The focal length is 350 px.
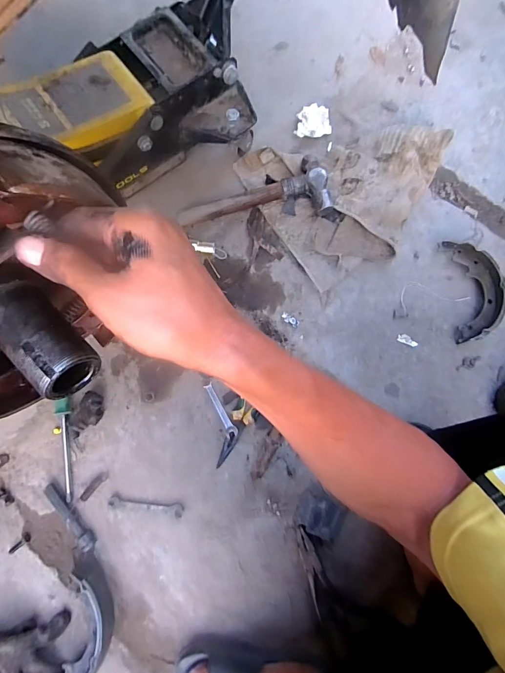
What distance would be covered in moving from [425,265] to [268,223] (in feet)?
1.082

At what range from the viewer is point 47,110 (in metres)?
0.562

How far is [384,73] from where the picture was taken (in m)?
0.801

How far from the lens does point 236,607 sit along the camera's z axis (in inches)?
23.13

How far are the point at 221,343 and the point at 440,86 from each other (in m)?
0.930

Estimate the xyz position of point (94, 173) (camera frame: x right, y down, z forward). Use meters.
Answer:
(-0.114, -0.118, 0.252)

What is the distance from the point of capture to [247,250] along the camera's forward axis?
0.710 metres

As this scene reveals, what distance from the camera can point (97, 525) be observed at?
618 millimetres

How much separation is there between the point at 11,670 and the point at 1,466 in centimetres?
31.0

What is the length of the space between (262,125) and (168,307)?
716 millimetres

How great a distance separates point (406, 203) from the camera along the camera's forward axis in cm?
68.7

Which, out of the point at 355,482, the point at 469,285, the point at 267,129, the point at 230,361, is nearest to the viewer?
the point at 230,361

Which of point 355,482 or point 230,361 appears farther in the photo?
point 355,482

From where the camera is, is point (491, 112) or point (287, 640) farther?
point (491, 112)

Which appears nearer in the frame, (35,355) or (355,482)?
(35,355)

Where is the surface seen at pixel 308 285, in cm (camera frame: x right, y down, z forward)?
(11.2, -10.1, 69.1)

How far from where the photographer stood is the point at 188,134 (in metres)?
0.686

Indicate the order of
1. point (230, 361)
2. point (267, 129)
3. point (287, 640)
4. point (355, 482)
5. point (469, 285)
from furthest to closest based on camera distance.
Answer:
point (267, 129)
point (469, 285)
point (287, 640)
point (355, 482)
point (230, 361)

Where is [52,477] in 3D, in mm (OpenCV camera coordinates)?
(-364, 257, 636)

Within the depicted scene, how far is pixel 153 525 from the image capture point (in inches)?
24.21

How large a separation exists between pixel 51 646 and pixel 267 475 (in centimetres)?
44.4

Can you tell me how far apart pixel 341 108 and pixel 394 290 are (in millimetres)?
435

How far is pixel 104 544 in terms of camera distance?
0.613 m
